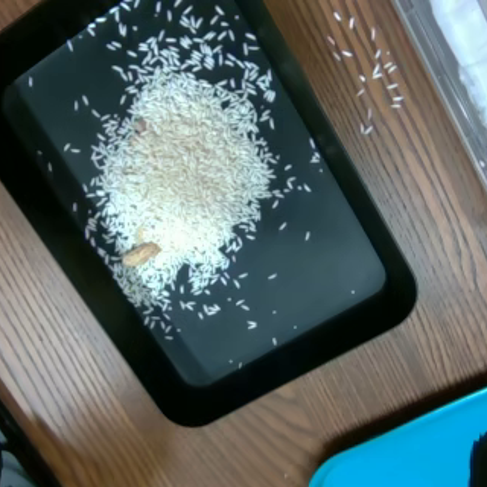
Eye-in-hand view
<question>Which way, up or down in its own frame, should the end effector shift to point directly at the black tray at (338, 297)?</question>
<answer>Down</answer>
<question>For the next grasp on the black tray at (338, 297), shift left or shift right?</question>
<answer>Right</answer>
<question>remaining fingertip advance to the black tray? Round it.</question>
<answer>23 centimetres</answer>
